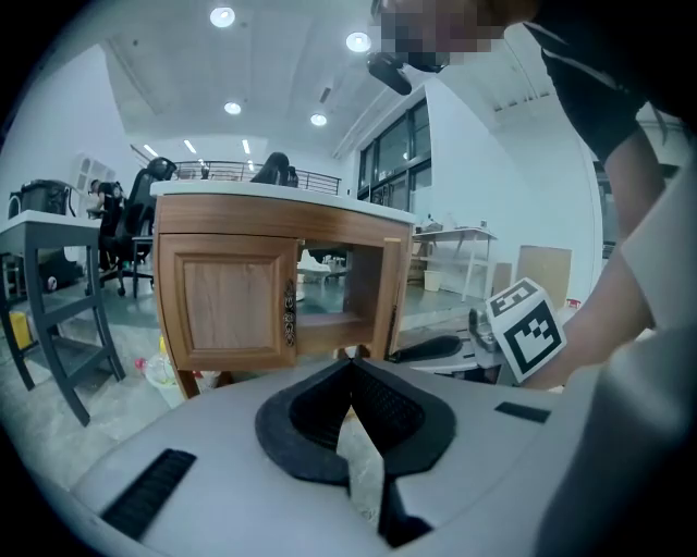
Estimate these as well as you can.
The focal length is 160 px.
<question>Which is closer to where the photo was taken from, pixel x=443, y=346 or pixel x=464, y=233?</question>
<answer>Pixel x=443, y=346.</answer>
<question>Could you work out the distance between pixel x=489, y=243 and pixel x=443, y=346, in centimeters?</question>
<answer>About 217 centimetres.</answer>
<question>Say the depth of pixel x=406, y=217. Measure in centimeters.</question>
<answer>About 41 centimetres.</answer>
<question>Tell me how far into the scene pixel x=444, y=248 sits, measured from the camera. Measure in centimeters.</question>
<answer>About 233 centimetres.</answer>
